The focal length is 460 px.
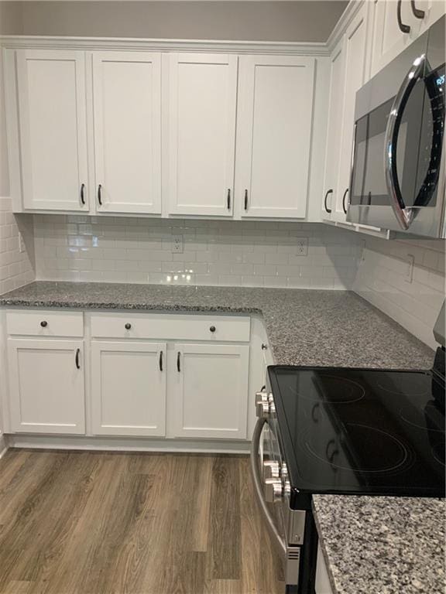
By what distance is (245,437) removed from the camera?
2.68 metres

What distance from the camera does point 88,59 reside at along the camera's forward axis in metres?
2.55

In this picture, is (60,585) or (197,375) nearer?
(60,585)

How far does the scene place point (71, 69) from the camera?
8.41 feet

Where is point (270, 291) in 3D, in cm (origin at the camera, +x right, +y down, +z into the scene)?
(31, -4, 296)

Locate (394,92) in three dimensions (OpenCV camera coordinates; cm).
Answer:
(49, -58, 130)

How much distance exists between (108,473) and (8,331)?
38.3 inches

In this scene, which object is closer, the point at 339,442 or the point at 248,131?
the point at 339,442

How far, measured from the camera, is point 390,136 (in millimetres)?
1131

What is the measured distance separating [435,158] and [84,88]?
2176 millimetres

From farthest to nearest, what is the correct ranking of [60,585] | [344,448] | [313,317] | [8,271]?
[8,271], [313,317], [60,585], [344,448]

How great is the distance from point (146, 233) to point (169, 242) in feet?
0.52

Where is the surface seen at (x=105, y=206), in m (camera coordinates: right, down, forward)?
(-0.69, -0.54, 2.69)

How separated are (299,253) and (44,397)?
1.82 m

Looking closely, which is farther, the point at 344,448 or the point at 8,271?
the point at 8,271

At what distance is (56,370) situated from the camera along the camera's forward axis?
2.63 meters

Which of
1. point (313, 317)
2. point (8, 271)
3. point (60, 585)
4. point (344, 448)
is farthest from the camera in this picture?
point (8, 271)

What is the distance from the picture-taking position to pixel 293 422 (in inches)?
45.8

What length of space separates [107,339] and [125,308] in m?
0.22

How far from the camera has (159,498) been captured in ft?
7.53

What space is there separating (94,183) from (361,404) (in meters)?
2.03

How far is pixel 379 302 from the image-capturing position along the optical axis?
250 cm

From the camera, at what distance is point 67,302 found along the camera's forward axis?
2535 mm
